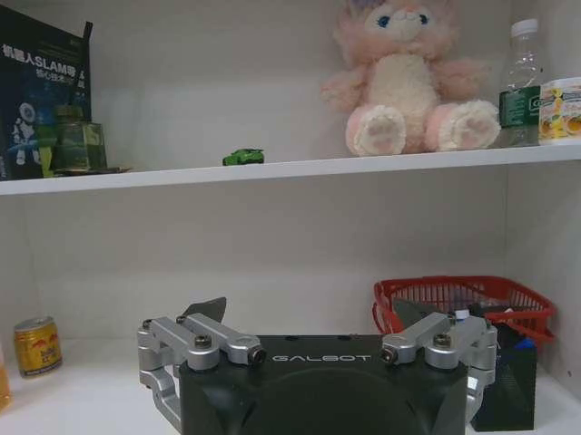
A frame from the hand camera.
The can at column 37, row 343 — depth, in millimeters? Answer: approximately 616mm
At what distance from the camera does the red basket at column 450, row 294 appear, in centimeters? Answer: approximately 66.9cm
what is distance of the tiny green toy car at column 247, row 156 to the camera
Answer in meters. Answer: approximately 0.501m
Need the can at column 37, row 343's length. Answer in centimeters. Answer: approximately 9.7cm
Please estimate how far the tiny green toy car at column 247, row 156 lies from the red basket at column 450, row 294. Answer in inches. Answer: approximately 18.1in
